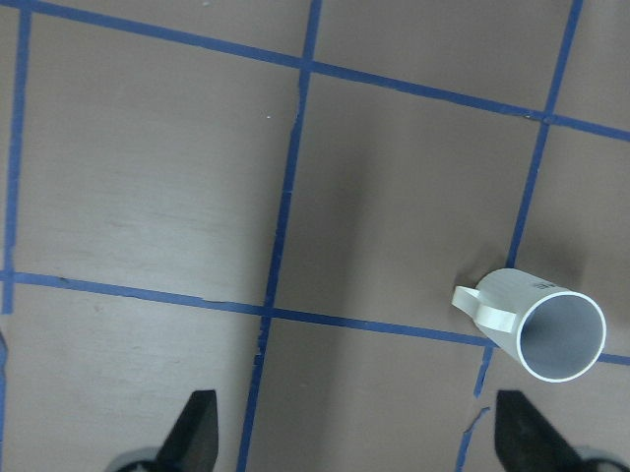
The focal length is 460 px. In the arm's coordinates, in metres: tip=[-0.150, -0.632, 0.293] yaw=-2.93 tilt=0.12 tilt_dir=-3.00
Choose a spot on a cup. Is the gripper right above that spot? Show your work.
Cup: at (549, 326)
Spot straight below the gripper: (295, 260)
Error right in the picture ≈ 0.249 m
Error up in the picture ≈ -0.072 m
Picture right, in the arm's axes = (cos(yaw), sin(yaw)) = (cos(-2.93), sin(-2.93)) = (-0.978, -0.210)
Picture up, in the arm's axes = (-sin(yaw), cos(yaw)) = (0.210, -0.978)
Move = error right × picture right + error up × picture up = 0.249 × (-0.978, -0.210) + (-0.072) × (0.210, -0.978) = (-0.259, 0.018) m
New position = tip + move = (-0.150, -0.632) + (-0.259, 0.018) = (-0.409, -0.614) m
Distance to move = √((-0.259)² + 0.018²) = 0.260 m
Lined up (within 0.02 m)? 0.260 ≥ 0.02, so no
